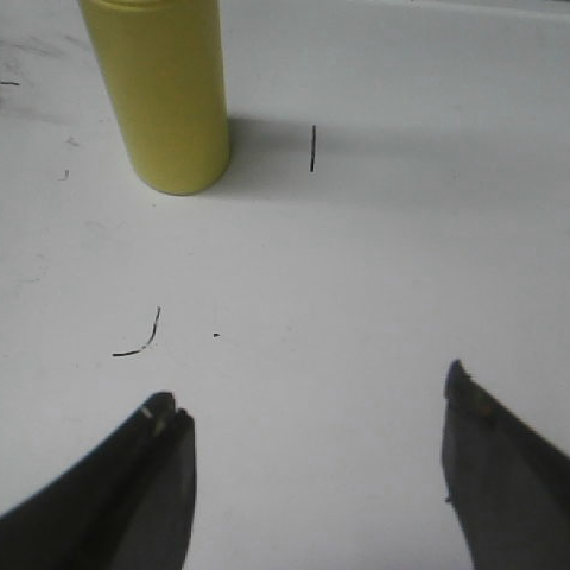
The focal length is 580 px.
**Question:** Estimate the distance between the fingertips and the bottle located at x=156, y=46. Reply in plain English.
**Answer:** About 21.0 cm.

